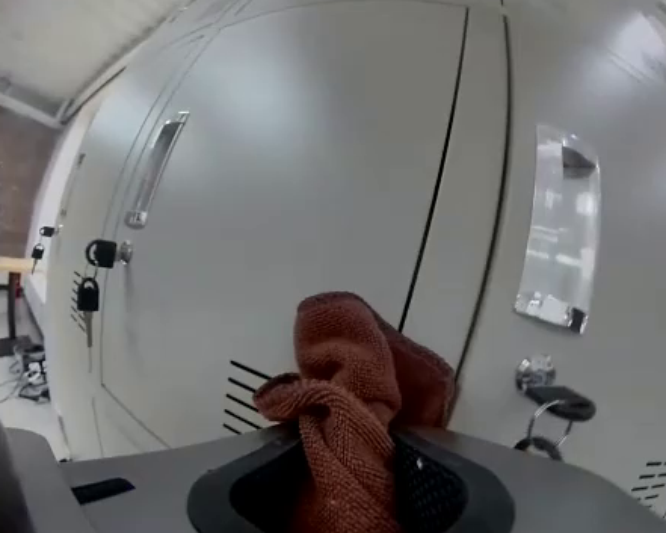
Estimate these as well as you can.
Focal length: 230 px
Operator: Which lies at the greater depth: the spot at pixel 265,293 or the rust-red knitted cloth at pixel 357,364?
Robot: The spot at pixel 265,293.
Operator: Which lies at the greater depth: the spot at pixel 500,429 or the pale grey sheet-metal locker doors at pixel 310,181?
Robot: The pale grey sheet-metal locker doors at pixel 310,181.
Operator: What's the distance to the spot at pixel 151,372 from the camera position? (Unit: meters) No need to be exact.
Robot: 0.13 meters.
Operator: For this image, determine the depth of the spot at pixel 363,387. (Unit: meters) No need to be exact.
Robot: 0.08 meters.
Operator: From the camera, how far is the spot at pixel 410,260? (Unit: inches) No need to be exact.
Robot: 4 inches.
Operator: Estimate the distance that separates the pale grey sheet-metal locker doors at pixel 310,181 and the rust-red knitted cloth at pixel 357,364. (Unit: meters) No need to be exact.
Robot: 0.09 meters.
